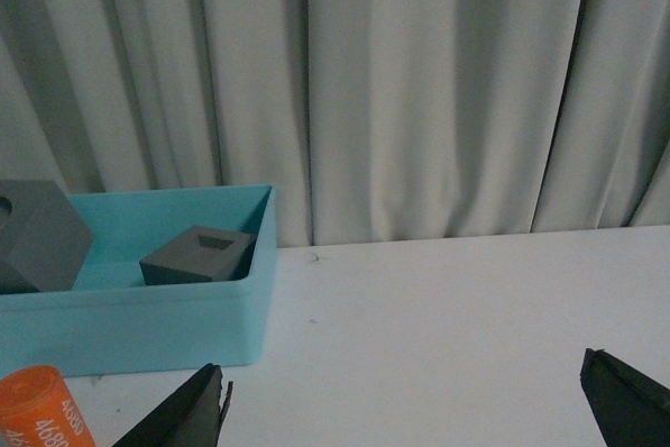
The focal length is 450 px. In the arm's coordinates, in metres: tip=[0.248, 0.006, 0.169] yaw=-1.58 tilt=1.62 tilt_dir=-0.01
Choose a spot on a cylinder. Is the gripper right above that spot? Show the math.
Cylinder: pixel (39, 425)
Going straight down, the gripper lands: below the image
Offset right in the image ≈ -0.228 m
Offset up in the image ≈ 0.142 m
Image right, in the arm's axes = (cos(yaw), sin(yaw)) = (cos(-1.58), sin(-1.58)) = (-0.009, -1.000)
Image up, in the arm's axes = (-sin(yaw), cos(yaw)) = (1.000, -0.009)
Move = offset right × image right + offset up × image up = -0.228 × (-0.009, -1.000) + 0.142 × (1.000, -0.009) = (0.144, 0.227) m
Goal = tip + move = (0.248, 0.006) + (0.144, 0.227) = (0.392, 0.233) m
Distance to move = √(0.144² + 0.227²) = 0.269 m
Lined up (within 0.02 m)? 0.269 ≥ 0.02, so no
